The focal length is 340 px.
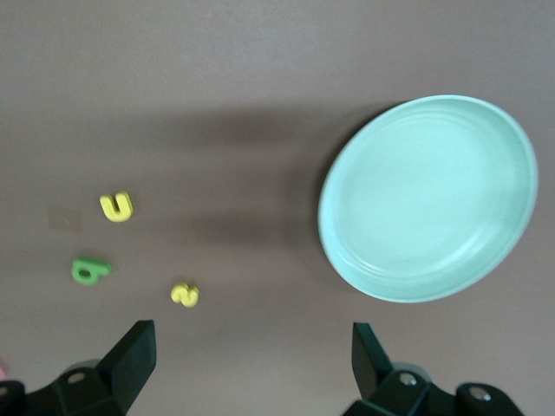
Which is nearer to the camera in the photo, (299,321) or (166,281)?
(166,281)

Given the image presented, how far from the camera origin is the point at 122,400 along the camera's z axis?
0.12 meters

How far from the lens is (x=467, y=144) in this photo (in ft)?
0.98

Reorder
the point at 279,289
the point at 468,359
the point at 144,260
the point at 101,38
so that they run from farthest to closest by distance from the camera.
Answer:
the point at 468,359
the point at 279,289
the point at 144,260
the point at 101,38

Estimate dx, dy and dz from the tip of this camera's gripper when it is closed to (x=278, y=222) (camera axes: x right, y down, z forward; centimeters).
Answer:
(1.0, -4.7, 16.0)

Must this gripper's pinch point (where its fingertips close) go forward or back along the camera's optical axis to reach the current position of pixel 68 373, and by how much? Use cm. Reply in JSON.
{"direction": "back", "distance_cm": 5.7}

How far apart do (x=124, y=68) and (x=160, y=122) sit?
0.161 feet

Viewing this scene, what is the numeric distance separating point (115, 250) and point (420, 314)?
0.33m

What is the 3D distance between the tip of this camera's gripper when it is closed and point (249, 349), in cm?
23.8

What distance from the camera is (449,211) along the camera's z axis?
32.6 cm

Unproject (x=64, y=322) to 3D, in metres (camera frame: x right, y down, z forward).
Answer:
(-0.227, 0.120, 0.351)

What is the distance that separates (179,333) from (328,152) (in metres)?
0.25

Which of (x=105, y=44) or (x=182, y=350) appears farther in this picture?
(x=182, y=350)

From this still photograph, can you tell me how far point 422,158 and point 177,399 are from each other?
387 mm

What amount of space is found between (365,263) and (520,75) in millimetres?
215

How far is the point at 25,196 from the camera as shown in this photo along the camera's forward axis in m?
0.30

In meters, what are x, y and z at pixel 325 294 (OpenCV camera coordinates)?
(0.049, 0.091, 0.358)

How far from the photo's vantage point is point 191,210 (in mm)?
314

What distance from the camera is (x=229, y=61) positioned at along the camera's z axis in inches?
10.62

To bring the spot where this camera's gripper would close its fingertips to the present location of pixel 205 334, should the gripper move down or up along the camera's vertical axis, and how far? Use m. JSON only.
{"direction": "down", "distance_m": 0.079}

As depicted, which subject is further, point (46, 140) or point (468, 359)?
point (468, 359)

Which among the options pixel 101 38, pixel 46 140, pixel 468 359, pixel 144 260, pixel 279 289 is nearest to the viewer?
pixel 101 38

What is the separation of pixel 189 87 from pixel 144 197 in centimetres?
10.7

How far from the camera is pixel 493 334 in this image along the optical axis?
0.39m

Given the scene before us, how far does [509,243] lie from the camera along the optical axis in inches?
12.56

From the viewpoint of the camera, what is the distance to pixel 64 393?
9.9cm

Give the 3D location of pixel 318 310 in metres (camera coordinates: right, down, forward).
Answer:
(0.042, 0.110, 0.365)
